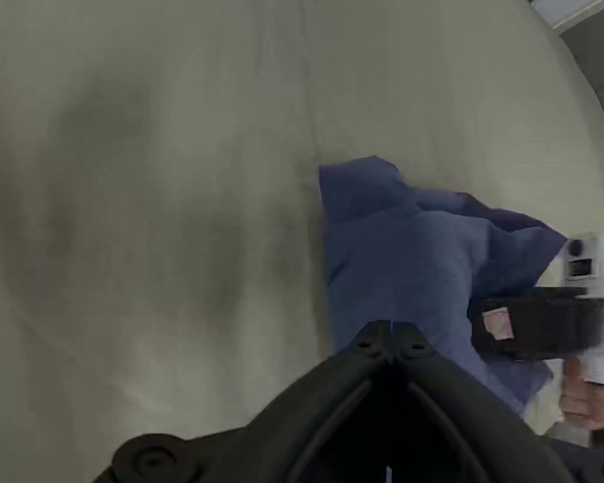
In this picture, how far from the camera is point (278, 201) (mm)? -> Around 171 millimetres.
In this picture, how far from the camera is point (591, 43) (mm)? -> Around 763 millimetres.
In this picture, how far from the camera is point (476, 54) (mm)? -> Around 352 millimetres.
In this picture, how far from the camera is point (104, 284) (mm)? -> Around 126 millimetres.
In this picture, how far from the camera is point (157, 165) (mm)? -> Around 145 millimetres.
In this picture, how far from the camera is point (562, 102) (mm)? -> Around 537 millimetres.
